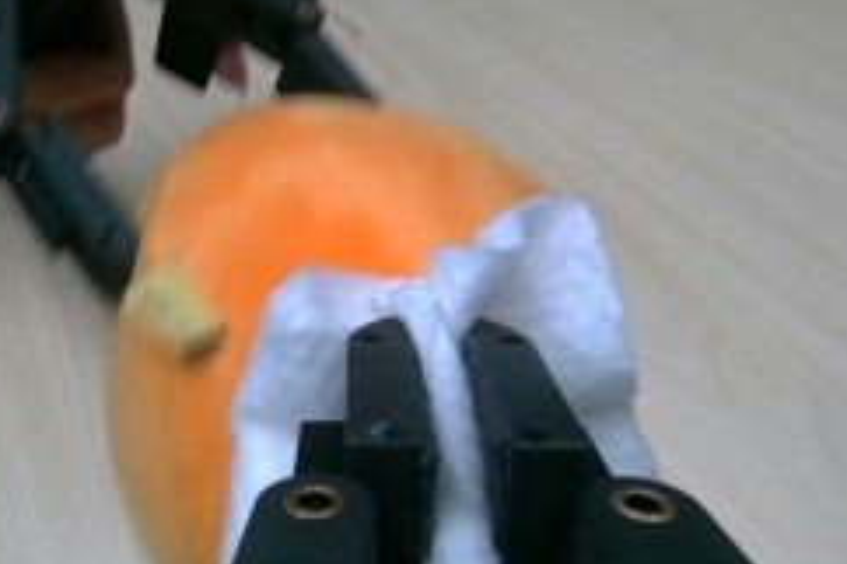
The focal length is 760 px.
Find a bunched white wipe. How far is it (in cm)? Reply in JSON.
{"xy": [526, 303], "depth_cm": 11.3}
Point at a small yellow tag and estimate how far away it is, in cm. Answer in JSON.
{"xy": [173, 313], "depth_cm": 12.2}
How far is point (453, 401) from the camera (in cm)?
9.2
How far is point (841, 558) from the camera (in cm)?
19.7
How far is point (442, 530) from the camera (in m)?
0.080
